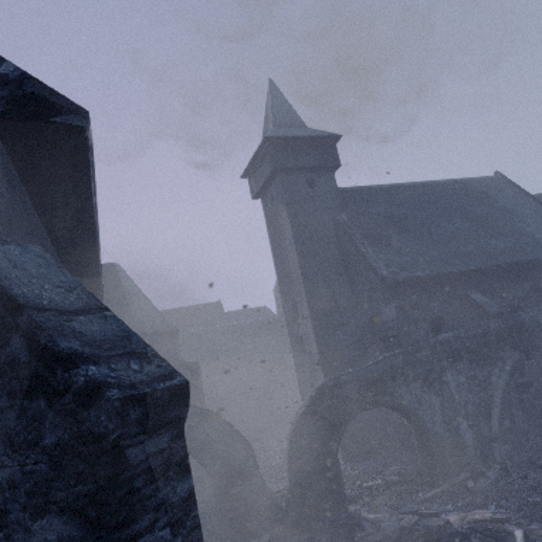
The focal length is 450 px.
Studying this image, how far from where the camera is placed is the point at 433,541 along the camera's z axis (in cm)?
1011

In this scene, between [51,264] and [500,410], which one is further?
[500,410]

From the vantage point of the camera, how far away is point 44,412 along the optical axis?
2.41 meters

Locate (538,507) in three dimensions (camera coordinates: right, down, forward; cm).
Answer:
(653, 574, 1147)

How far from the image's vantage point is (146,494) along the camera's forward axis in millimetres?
2410

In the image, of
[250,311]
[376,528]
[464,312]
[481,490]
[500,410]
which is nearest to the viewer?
[376,528]

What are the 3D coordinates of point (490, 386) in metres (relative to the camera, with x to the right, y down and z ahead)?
(7.16, 3.75, 15.13)

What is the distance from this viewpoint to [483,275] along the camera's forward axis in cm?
2123

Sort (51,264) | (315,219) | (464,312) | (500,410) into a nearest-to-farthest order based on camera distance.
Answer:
(51,264), (500,410), (464,312), (315,219)

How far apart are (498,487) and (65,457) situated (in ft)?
44.3

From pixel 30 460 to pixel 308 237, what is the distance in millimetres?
19802

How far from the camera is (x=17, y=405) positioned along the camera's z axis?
248cm

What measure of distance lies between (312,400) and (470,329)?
6.18 metres

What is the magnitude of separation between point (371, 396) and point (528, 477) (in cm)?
478

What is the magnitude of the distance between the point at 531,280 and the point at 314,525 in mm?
16089

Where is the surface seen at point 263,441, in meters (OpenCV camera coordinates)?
(-0.50, 10.70, 29.24)

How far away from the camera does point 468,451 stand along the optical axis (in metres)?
14.4

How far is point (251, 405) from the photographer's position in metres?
39.2

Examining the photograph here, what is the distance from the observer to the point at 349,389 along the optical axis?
14.0 meters

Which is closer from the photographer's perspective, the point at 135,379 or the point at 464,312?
the point at 135,379

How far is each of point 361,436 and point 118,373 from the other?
19350 millimetres

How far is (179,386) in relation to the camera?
2.77m

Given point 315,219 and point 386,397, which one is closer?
point 386,397
